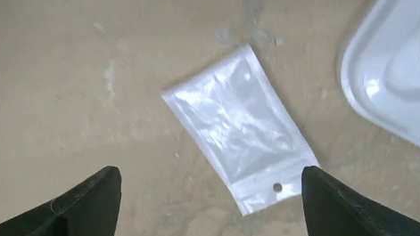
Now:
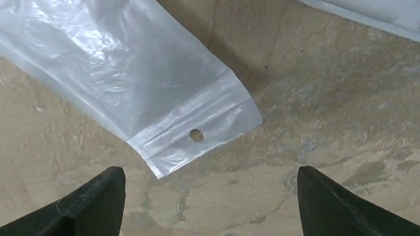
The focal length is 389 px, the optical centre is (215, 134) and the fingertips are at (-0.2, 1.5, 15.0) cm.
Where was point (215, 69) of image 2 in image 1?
[301, 146]
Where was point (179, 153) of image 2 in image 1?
[261, 199]
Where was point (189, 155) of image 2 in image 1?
[267, 201]
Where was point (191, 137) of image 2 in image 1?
[273, 188]
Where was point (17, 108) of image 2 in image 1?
[162, 152]
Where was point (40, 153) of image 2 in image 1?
[160, 187]
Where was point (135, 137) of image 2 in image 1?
[235, 184]
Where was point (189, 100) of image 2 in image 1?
[280, 162]
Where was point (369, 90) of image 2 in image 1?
[387, 175]
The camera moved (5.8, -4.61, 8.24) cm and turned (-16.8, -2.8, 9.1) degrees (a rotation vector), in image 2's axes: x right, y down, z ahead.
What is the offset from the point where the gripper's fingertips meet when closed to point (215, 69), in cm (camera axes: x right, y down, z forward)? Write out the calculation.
Same point in image 1: (301, 146)
Lens distortion: small
With the camera's turn undone = (301, 146) rotated by (16.8, 2.8, -9.1) degrees = (317, 13)
Parallax in x = 317 − 215 = 102 px
Pixels from centre = 317 − 215 = 102 px
Depth = (focal length × move right − pixels from centre × move ahead) / parallax = (389 × 5.8 − 102 × 8.24) / 102 = (2256.2 − 840.48) / 102 = 1415.72 / 102 = 13.9 cm
Right of the camera = (x − centre x) × depth / focal length = (215 − 215) × 13.9 / 389 = 0.0 cm
Down from the camera = (y − centre y) × depth / focal length = (69 − 134) × 13.9 / 389 = -2.3 cm
Offset = (right, down, depth) − fingertips = (0.0, -2.3, 13.9) − (-0.2, 1.5, 15.0) = (0.2, -3.8, -1.1) cm
Between the fingers? no
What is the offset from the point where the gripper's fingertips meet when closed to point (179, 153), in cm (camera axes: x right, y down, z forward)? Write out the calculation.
Same point in image 1: (261, 199)
Lens distortion: small
With the camera's turn undone = (261, 199) rotated by (16.8, 2.8, -9.1) degrees = (281, 75)
Parallax in x = 281 − 179 = 102 px
Pixels from centre = 281 − 215 = 66 px
Depth = (focal length × move right − pixels from centre × move ahead) / parallax = (389 × 5.8 − 66 × 8.24) / 102 = (2256.2 − 543.84) / 102 = 1712.36 / 102 = 16.8 cm
Right of the camera = (x − centre x) × depth / focal length = (179 − 215) × 16.8 / 389 = -1.6 cm
Down from the camera = (y − centre y) × depth / focal length = (153 − 134) × 16.8 / 389 = 0.8 cm
Offset = (right, down, depth) − fingertips = (-1.6, 0.8, 16.8) − (-0.2, 1.5, 15.0) = (-1.4, -0.7, 1.8) cm
Between the fingers? no
